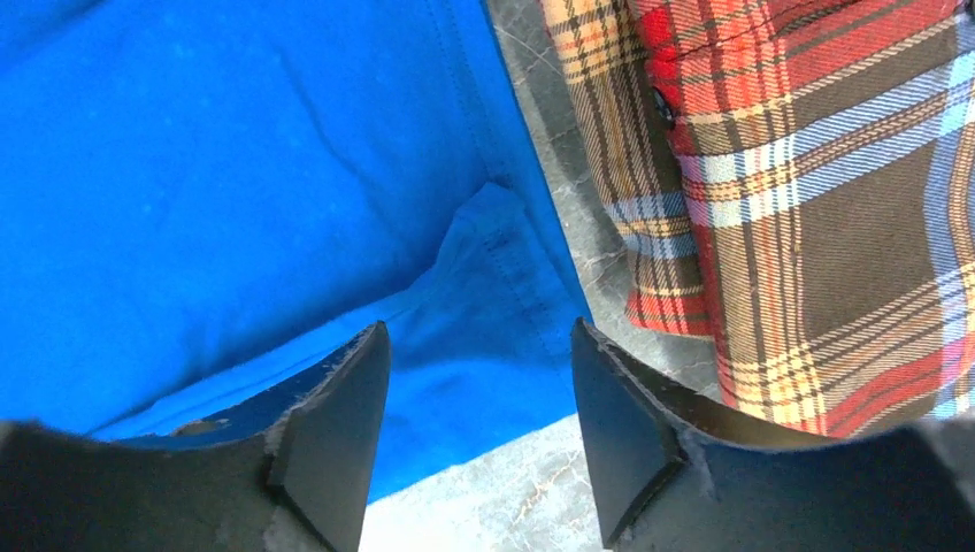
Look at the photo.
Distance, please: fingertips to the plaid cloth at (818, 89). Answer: About 0.107 metres
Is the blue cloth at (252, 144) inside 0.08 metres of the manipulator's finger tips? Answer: No
